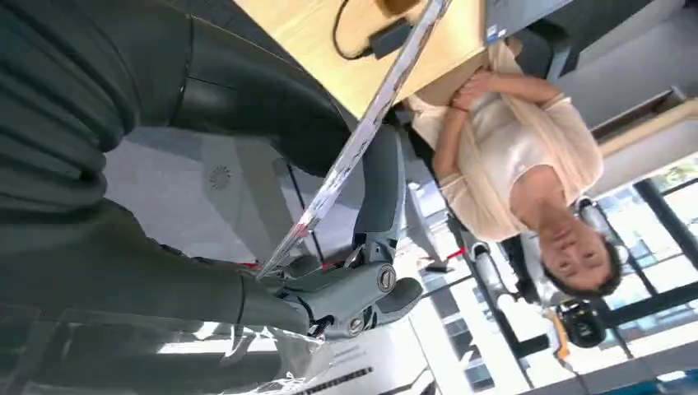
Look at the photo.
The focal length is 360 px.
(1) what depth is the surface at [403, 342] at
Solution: 475.9 centimeters
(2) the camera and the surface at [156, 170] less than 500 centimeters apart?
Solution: yes
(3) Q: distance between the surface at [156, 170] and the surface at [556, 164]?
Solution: 194.0 centimeters
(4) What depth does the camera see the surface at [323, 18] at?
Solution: 52.3 centimeters
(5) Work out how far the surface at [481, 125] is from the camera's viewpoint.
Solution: 103.8 centimeters
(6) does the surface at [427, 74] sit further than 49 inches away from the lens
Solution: no
